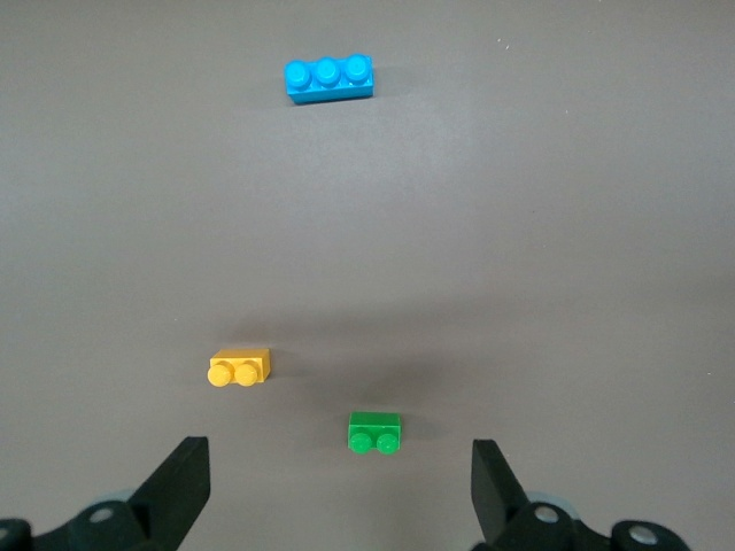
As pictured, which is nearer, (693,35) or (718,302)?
(693,35)

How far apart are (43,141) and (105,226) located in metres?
0.120

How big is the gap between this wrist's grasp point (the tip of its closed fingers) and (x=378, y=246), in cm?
39.3

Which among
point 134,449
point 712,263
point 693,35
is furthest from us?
point 134,449

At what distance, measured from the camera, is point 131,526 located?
0.338ft

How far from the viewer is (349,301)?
55.3 cm

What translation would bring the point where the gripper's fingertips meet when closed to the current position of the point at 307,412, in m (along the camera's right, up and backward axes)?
(-0.072, -0.109, -0.410)

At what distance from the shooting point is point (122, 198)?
0.534 metres

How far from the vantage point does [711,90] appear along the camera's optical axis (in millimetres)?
517

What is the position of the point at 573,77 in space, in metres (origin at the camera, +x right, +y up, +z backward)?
(0.236, 0.237, -0.515)

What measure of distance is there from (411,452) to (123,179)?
1.628 ft

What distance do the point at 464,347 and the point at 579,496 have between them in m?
0.263

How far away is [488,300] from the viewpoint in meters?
0.552

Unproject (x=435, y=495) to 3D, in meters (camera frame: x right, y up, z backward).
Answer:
(0.086, -0.287, -0.590)

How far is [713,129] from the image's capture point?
0.523 metres

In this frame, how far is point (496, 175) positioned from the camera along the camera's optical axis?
1.741ft

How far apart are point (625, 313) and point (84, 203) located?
2.233 feet

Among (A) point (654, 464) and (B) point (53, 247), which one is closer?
(B) point (53, 247)

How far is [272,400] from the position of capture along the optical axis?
0.572m

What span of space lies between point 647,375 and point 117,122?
725mm

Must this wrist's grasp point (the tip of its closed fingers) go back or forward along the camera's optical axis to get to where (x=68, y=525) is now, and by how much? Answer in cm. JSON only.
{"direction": "back", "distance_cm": 6.0}

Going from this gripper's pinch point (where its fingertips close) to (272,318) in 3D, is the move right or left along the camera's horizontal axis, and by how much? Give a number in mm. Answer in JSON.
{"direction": "left", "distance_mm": 112}

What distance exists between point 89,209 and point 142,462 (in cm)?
33.3

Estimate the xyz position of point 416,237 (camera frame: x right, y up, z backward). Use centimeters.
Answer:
(5.5, 5.3, -54.1)

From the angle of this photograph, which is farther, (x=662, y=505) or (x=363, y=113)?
(x=662, y=505)

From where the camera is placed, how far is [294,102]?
51.9 cm

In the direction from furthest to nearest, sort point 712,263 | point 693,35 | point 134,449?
point 134,449
point 712,263
point 693,35
